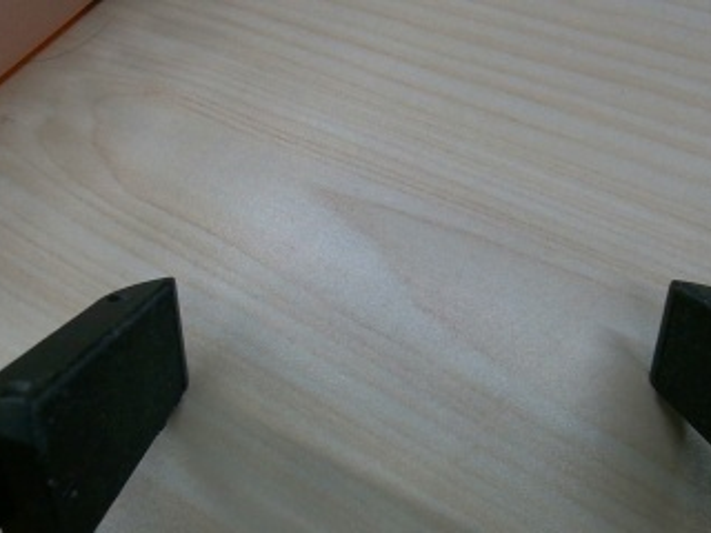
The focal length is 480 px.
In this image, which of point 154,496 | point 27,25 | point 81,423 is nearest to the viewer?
point 81,423

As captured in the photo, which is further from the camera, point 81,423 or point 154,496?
point 154,496

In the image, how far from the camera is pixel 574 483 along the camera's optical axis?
0.090 meters

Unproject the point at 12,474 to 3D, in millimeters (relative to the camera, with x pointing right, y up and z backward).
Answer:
(-38, -23, -55)

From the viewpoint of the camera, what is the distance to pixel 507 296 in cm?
10.8

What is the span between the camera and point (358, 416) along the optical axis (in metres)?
0.098

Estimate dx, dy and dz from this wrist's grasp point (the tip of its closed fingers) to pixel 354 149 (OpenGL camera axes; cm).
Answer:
(-1.4, 3.7, -1.6)

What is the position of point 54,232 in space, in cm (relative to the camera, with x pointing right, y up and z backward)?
(-7.4, 0.8, -12.1)

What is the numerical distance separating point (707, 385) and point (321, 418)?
6.8 centimetres

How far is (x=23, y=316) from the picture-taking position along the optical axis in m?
0.112

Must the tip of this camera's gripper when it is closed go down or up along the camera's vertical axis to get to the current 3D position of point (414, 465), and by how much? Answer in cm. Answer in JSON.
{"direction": "down", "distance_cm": 3.2}

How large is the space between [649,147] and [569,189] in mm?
27

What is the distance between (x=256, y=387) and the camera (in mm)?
102

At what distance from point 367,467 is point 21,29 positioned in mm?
155

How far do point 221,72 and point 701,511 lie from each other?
15.7 cm

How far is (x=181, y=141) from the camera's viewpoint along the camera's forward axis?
13.3 centimetres

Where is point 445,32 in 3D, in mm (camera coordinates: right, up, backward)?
(28, 72, -147)

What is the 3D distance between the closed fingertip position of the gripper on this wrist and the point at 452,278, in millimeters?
10

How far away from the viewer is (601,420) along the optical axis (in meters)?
0.095

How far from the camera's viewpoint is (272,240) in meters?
0.117

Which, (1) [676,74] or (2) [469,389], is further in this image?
(1) [676,74]

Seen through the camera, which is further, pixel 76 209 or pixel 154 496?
pixel 76 209

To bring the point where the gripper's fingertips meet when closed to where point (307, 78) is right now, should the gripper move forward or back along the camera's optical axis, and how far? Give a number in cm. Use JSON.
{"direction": "forward", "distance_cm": 2.9}

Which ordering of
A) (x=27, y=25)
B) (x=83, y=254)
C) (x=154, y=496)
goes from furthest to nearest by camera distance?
(x=27, y=25), (x=83, y=254), (x=154, y=496)

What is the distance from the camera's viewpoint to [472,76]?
0.138 m

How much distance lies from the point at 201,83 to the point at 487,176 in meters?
0.087

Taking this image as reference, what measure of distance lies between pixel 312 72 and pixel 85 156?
0.066 metres
